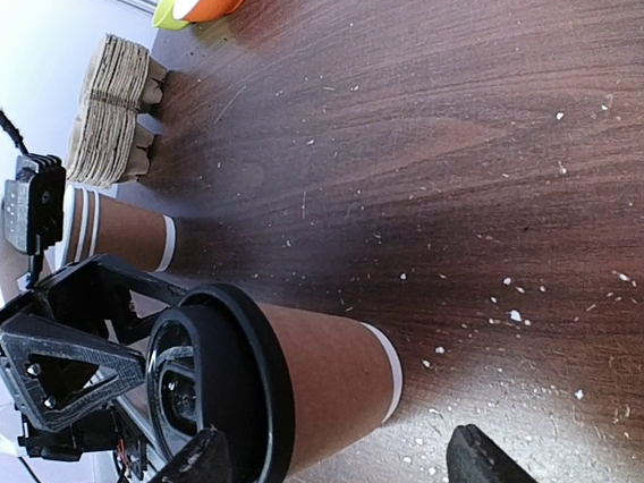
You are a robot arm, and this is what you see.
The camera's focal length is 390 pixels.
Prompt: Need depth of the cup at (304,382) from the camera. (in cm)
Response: 12.9cm

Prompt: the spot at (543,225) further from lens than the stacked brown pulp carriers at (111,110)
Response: no

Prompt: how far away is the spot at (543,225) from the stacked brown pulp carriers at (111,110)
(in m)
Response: 0.487m

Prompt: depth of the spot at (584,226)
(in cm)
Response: 13.2cm

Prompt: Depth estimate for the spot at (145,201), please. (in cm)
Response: 47.3cm

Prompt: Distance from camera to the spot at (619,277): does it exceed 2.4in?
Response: yes

